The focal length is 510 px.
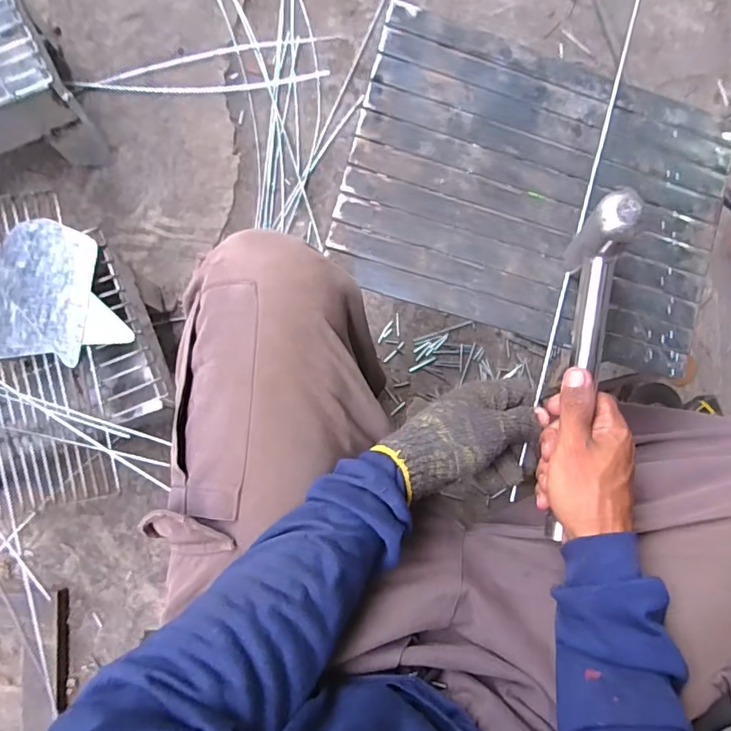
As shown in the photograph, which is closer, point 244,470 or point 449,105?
point 244,470

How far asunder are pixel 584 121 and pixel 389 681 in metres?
0.502

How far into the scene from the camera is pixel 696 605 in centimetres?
33.5

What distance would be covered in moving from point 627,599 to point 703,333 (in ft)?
2.354

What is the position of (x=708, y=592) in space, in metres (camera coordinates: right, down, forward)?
(0.255, 0.169, 0.333)

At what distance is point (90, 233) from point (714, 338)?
965 mm

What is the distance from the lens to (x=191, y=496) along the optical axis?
35.2 cm

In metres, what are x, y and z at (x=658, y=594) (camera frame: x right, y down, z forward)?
(0.196, 0.153, 0.303)

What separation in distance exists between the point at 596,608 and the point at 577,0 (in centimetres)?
102.2

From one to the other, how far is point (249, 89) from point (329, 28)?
0.171 meters

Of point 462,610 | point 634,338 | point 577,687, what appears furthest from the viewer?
point 634,338

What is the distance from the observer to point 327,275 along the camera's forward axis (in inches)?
14.37

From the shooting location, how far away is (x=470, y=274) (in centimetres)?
45.4

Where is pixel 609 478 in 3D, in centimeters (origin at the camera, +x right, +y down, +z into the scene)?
(17.2, 8.0, 33.2)

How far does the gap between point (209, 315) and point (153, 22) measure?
2.579 feet

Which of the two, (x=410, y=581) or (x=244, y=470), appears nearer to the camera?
(x=244, y=470)

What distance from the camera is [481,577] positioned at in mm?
403

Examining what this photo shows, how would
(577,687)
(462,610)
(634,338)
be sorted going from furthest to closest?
(634,338)
(462,610)
(577,687)

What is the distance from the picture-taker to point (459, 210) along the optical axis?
1.509ft

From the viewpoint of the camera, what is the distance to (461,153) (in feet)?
1.531

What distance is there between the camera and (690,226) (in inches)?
18.11

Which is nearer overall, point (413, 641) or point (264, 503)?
point (264, 503)

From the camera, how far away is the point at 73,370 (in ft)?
2.155
